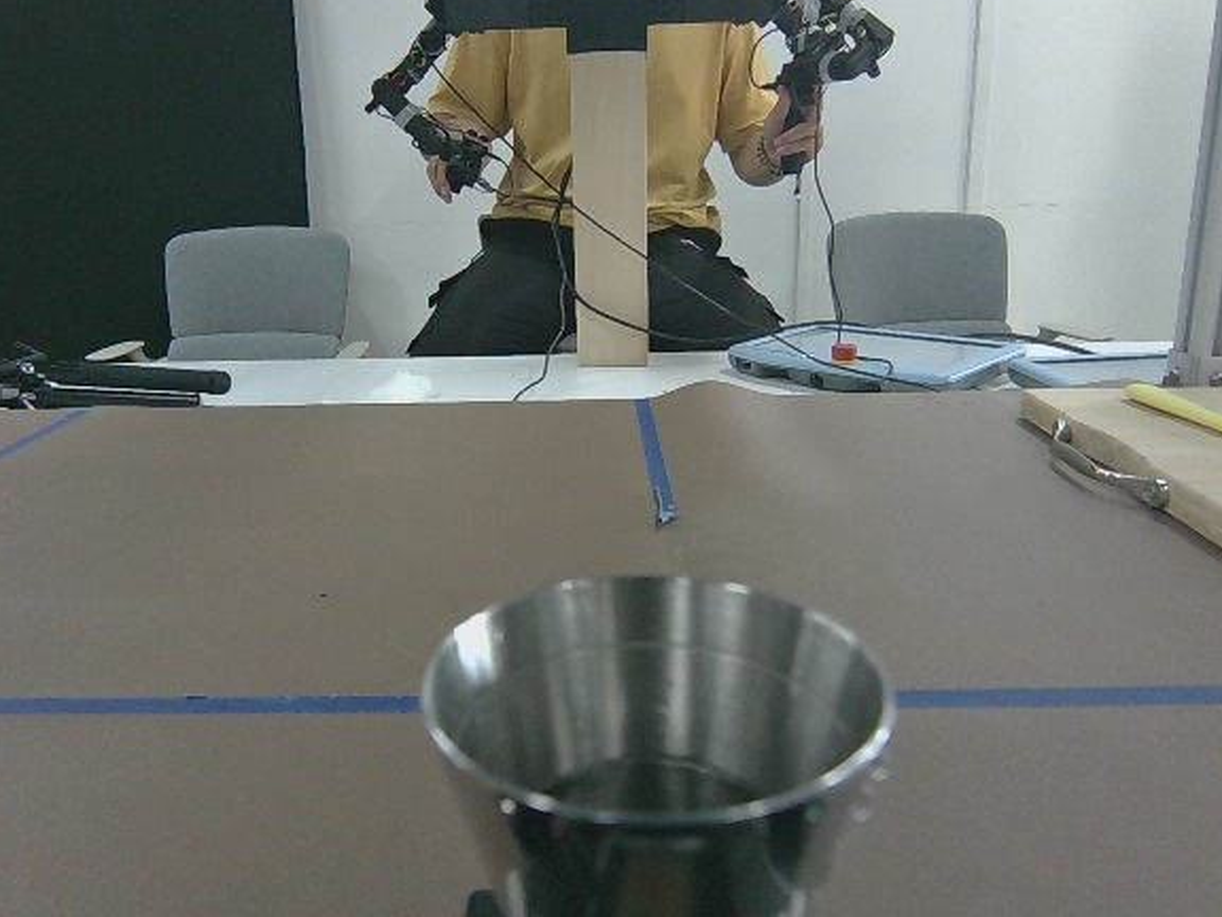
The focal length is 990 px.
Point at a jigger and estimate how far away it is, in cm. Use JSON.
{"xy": [660, 746], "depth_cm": 13.5}
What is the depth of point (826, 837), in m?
0.09
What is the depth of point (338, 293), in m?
2.29
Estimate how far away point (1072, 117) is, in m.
2.46
